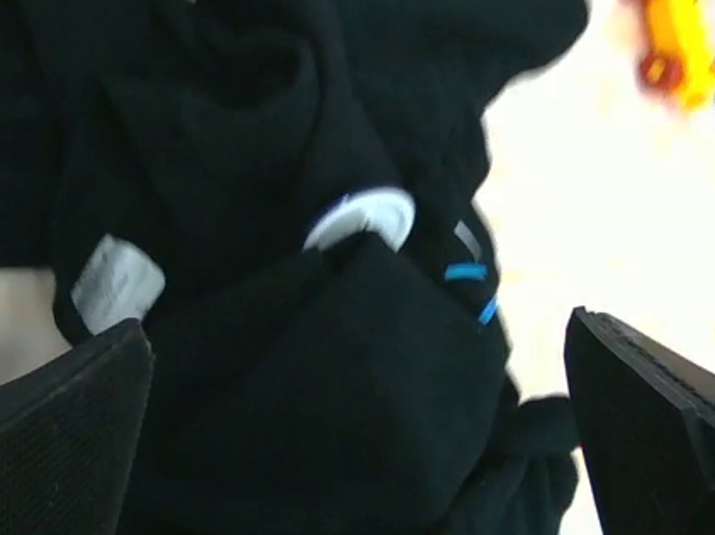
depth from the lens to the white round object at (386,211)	0.23 m.
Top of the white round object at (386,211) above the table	0.08 m.
